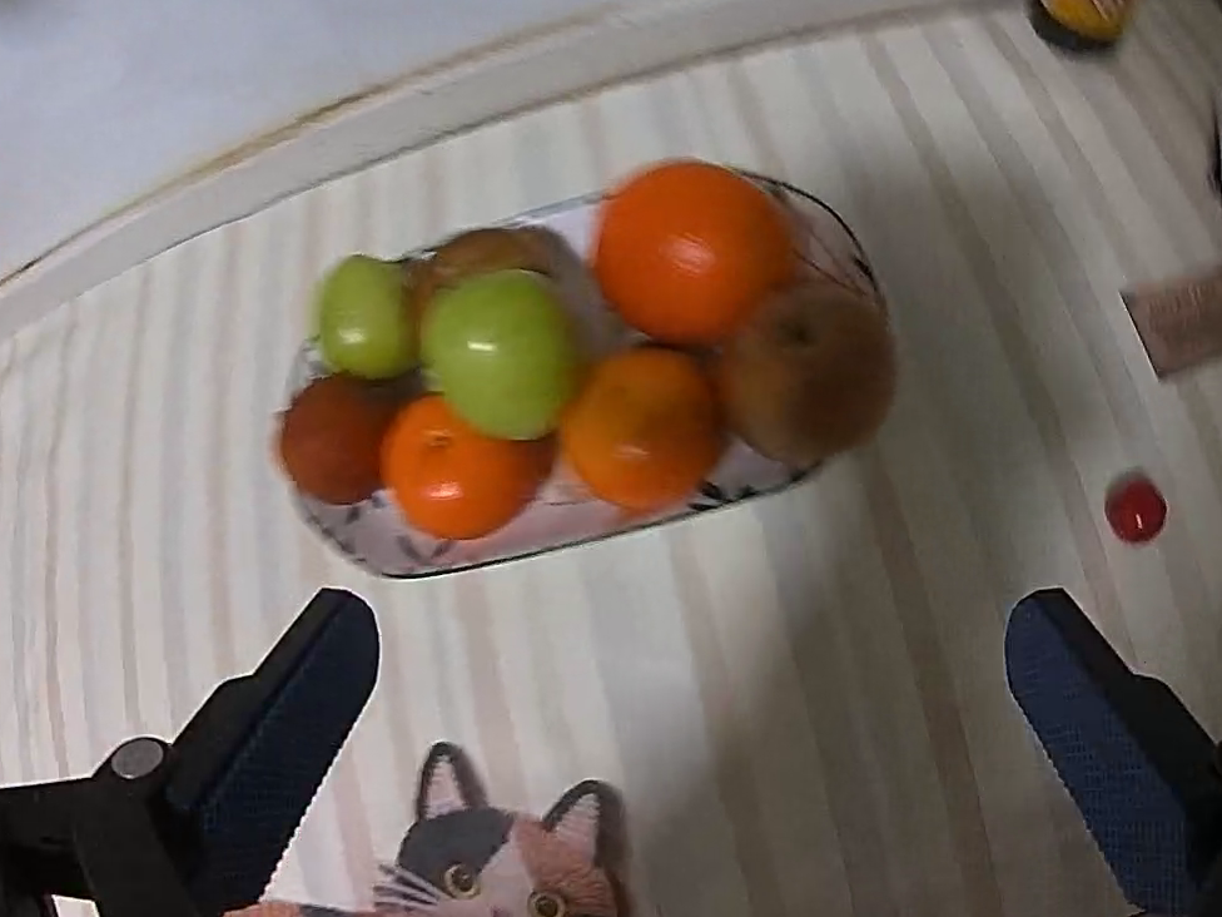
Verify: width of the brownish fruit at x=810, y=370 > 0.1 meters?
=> No
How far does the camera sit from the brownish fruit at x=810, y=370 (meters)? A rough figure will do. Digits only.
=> 0.24
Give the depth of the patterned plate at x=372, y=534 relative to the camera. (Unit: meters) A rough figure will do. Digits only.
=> 0.31
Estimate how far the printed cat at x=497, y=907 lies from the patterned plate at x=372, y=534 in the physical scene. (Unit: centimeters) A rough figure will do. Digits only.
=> 17
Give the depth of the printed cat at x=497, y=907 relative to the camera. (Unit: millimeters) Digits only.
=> 255
